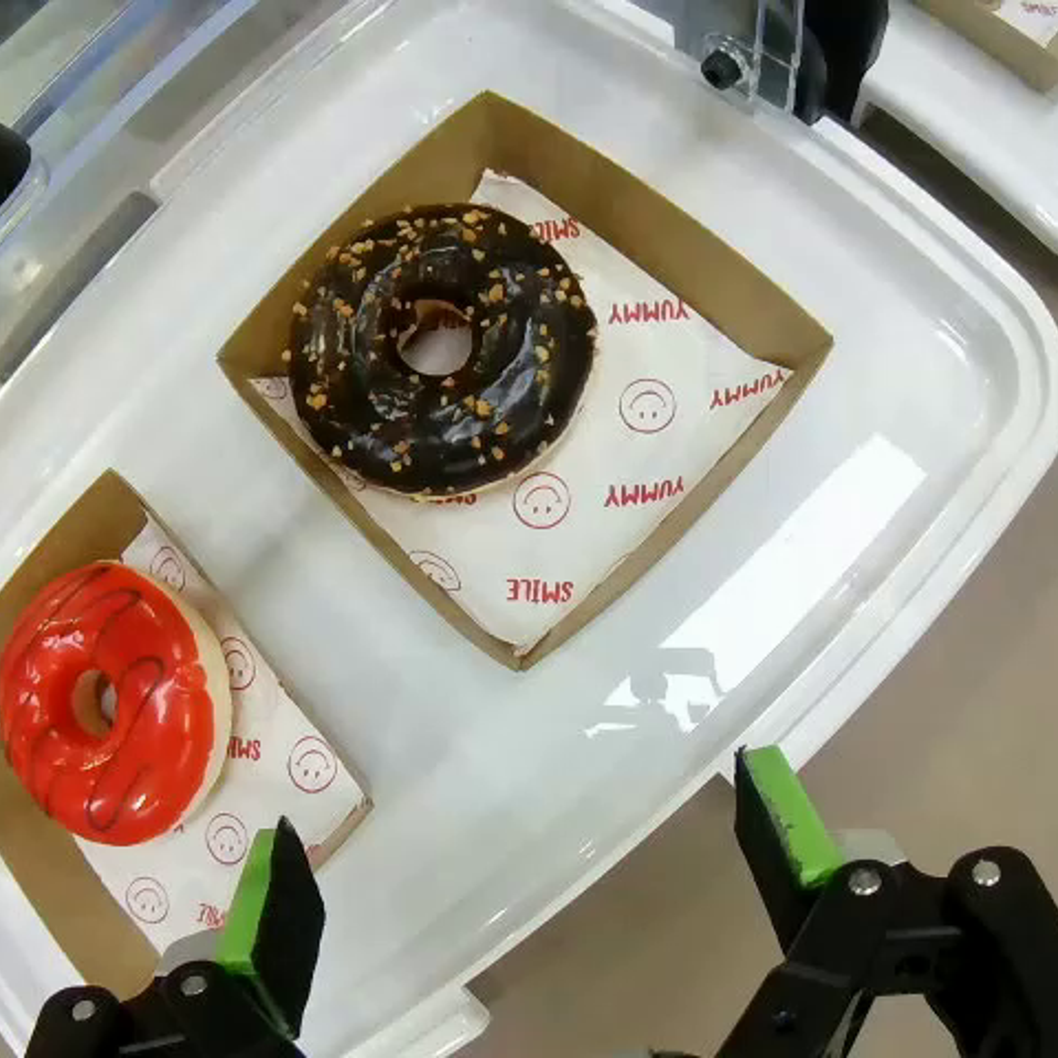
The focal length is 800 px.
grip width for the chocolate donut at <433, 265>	91 millimetres.
